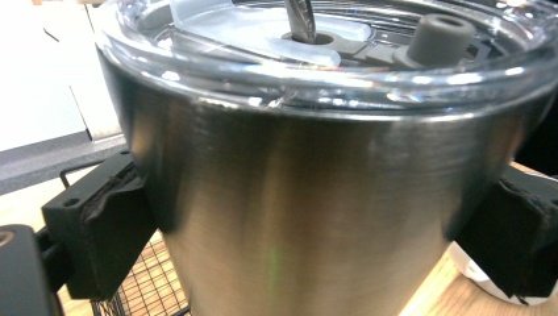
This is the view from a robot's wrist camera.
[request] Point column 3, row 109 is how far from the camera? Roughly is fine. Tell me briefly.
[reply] Close to 1.3 m.
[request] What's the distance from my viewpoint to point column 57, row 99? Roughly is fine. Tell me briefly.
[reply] 1.5 m, roughly.
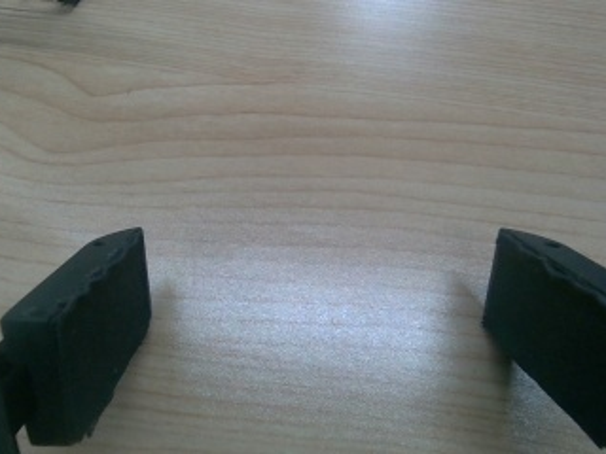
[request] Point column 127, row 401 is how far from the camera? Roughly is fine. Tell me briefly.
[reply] Close to 0.1 m.
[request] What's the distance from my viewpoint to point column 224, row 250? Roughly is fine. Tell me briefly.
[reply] 0.1 m, roughly.
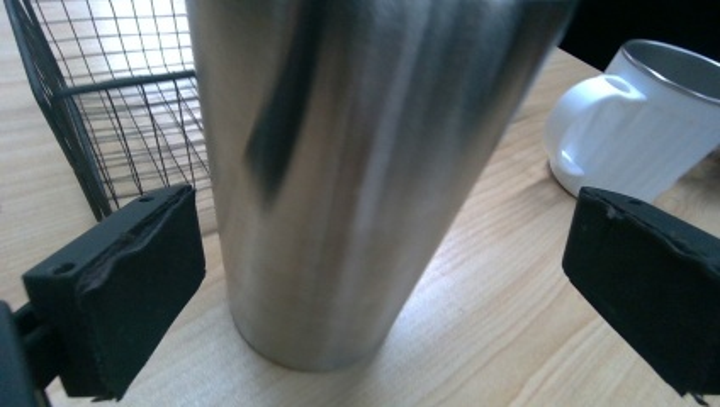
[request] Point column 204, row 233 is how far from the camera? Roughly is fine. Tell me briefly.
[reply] Close to 0.2 m.
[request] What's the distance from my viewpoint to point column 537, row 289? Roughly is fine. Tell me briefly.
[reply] 0.2 m, roughly.
